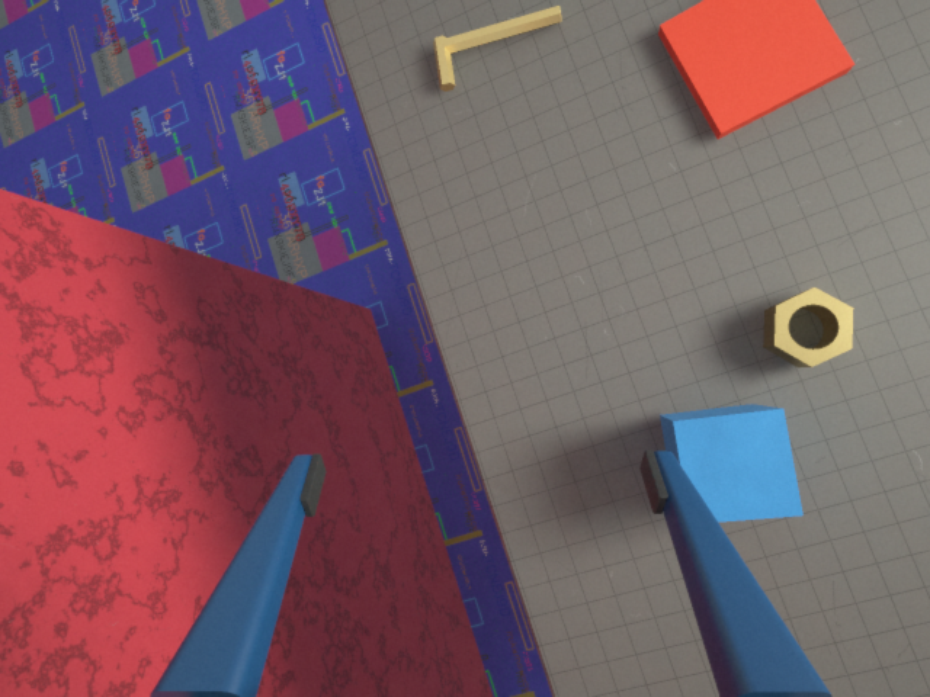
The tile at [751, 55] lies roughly 10 in from the fingertips.
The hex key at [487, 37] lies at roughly 12 in from the camera.
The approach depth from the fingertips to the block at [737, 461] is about 2 in.
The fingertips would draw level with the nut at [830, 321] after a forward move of 4 in.
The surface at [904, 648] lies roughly 10 in from the fingertips.
